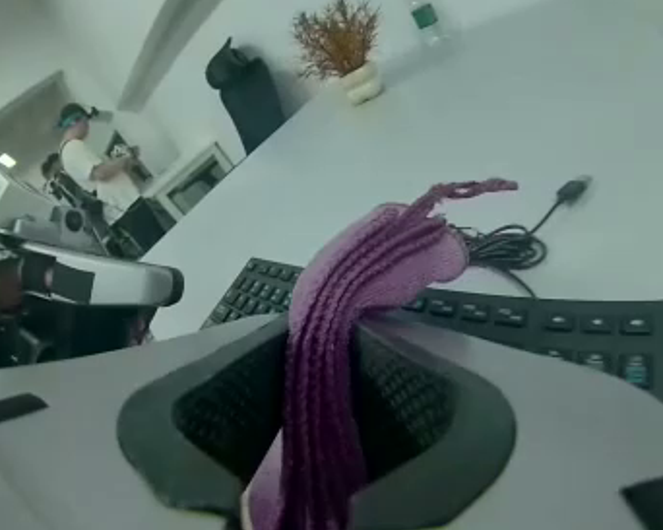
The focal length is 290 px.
<question>The spot at (x=126, y=35) vs the cloth near (x=353, y=305), which is nearer the lens?</question>
<answer>The cloth near (x=353, y=305)</answer>
<question>At what distance from the camera does the spot at (x=506, y=53) appear (cm)?</question>
<answer>38.6 cm</answer>
<question>Give me the direct distance from the spot at (x=506, y=53) to the cloth near (x=353, y=305). Answer in cm.</question>
<answer>56.2 cm</answer>
<question>Depth-wise, how much farther is the spot at (x=243, y=164) than the spot at (x=262, y=272) (cm)?</question>
<answer>48.6 cm</answer>
<question>What's the camera depth reading for the spot at (x=284, y=117) (cm)?</question>
<answer>114.6 cm</answer>
<question>Which of the spot at (x=268, y=181) and the spot at (x=272, y=231) is at the greater distance from the camera?</question>
<answer>The spot at (x=268, y=181)</answer>
